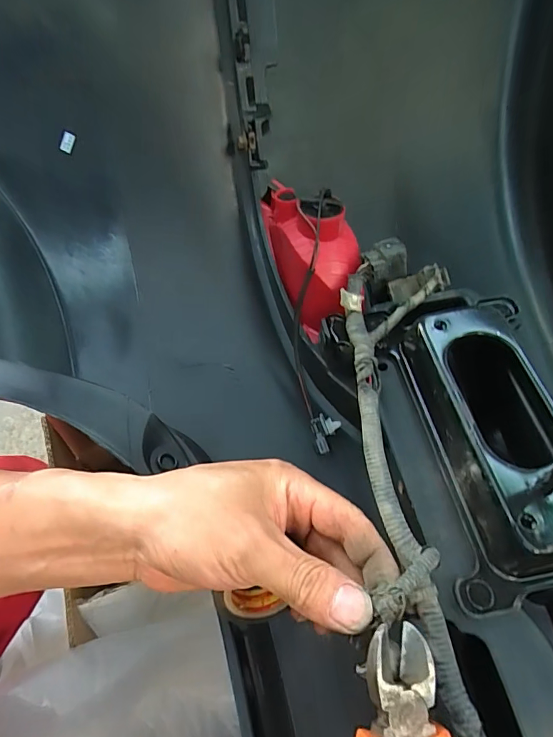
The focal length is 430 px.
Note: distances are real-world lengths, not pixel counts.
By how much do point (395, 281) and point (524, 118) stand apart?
18.5 centimetres

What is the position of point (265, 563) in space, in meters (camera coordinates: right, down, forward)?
(-0.005, 0.093, 0.204)

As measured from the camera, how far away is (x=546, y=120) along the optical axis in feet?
1.206

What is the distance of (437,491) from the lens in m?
0.279

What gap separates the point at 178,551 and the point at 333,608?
0.253 feet

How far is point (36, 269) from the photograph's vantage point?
1.260 ft

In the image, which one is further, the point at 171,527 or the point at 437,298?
the point at 437,298

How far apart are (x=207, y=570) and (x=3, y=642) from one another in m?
0.309

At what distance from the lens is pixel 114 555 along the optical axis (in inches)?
9.11

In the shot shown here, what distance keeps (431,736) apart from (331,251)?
12.40 inches

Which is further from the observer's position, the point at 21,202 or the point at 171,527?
the point at 21,202

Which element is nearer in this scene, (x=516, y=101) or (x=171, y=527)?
(x=171, y=527)

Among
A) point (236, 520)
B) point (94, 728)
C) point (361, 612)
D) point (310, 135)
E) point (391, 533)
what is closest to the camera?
point (361, 612)

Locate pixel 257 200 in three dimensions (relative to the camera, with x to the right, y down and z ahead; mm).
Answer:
(-18, -161, 409)

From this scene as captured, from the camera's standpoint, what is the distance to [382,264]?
1.144 ft

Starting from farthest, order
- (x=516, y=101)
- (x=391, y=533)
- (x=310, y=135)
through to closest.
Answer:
1. (x=310, y=135)
2. (x=516, y=101)
3. (x=391, y=533)

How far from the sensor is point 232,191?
1.374 feet

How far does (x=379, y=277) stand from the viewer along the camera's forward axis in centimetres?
35.7

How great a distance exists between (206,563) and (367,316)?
0.228 m

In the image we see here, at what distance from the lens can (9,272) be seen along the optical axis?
381 millimetres

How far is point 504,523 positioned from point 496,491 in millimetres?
17

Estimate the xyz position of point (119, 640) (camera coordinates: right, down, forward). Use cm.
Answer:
(-11.5, 20.0, 31.3)

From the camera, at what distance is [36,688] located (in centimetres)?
28.5
